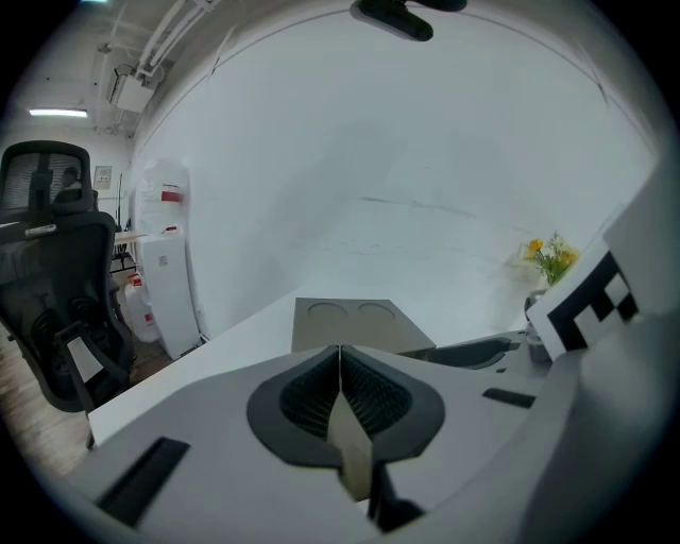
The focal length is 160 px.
> How far off is the lid near <345, 322> from whoever took this picture in millimeters? Number only.
285
> Could you work out the distance between the spot at <383, 189> and the lid near <345, 322> in millimeters? Number only.
362
> is the spot at <404, 146> more distant from the lens than the spot at <443, 335>
(Y/N)
N
